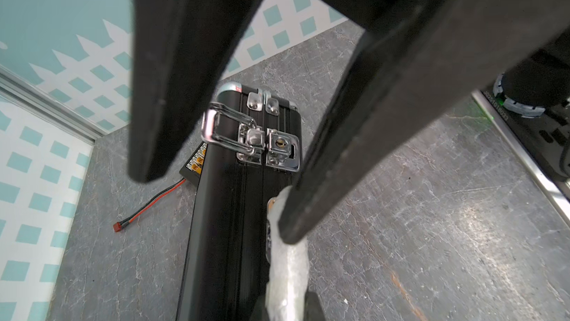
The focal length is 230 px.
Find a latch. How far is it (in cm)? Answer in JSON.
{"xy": [253, 142], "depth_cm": 15.2}
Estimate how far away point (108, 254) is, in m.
0.395
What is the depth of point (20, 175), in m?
0.442
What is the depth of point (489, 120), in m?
0.282
